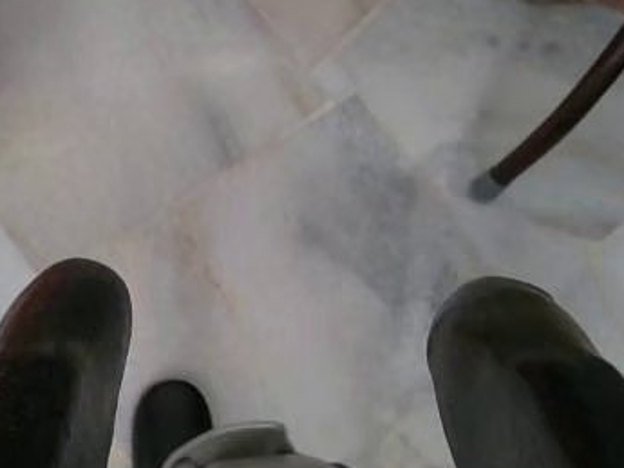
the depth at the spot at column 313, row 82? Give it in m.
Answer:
0.690 m
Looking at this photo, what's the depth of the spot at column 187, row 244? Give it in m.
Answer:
0.640 m
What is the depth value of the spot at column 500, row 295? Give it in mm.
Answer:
101 mm
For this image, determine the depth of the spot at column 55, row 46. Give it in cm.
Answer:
64.8 cm
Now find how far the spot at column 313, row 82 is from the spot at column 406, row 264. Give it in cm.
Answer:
18.9 cm
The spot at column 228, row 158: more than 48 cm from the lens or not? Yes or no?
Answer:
yes
